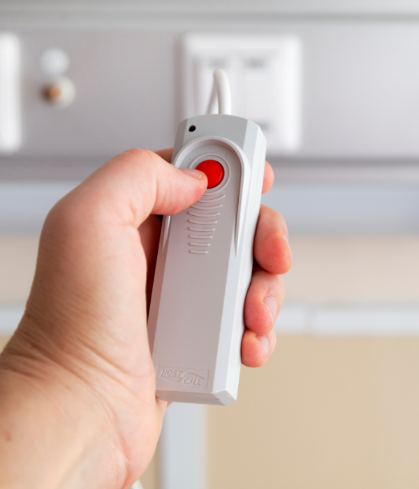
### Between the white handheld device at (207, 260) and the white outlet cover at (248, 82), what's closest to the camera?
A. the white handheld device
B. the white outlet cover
A.

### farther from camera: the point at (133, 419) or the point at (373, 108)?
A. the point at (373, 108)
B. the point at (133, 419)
A.

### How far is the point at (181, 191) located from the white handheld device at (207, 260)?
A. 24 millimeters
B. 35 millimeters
B.

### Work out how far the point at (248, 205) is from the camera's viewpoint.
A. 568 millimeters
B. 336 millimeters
B.

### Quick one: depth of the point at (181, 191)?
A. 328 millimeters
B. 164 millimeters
A.

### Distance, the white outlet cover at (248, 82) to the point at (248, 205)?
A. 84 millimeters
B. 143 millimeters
B.

